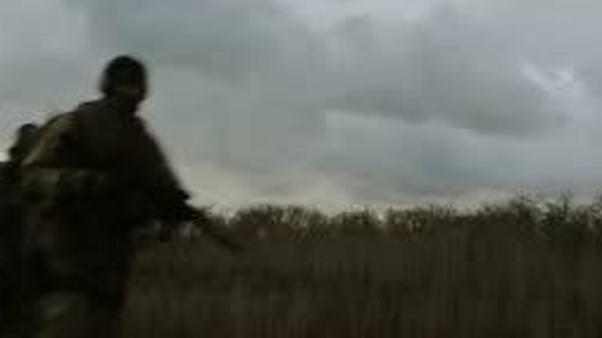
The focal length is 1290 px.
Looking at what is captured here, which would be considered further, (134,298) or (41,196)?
(134,298)

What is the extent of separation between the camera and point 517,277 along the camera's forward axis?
15.4 metres

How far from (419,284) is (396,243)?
6.76 ft

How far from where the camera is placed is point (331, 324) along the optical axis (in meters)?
13.8

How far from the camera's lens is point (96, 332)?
7.06 metres

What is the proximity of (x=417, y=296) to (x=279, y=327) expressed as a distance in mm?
2348

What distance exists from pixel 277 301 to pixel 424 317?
1693mm

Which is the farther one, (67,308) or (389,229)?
(389,229)

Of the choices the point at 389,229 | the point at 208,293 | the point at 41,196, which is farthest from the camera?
the point at 389,229

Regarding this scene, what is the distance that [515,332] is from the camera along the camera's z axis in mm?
13811

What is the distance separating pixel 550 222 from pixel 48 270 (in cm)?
1278

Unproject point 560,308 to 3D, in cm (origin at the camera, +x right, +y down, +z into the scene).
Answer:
(271, 145, 1418)

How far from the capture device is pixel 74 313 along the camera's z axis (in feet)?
23.0

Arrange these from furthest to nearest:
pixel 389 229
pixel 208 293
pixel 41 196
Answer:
pixel 389 229, pixel 208 293, pixel 41 196

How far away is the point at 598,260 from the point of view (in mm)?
15773

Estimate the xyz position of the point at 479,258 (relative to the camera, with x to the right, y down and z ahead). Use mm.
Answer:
(2201, 1100, 16595)

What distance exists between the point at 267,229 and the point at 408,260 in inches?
246

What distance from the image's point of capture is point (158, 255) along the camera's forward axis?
19.0m

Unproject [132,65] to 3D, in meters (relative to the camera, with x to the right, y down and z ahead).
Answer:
(-0.95, -0.58, 7.23)

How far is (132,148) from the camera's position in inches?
285

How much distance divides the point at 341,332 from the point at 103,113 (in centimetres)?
689

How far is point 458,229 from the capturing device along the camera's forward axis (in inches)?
738

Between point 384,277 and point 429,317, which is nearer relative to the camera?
point 429,317
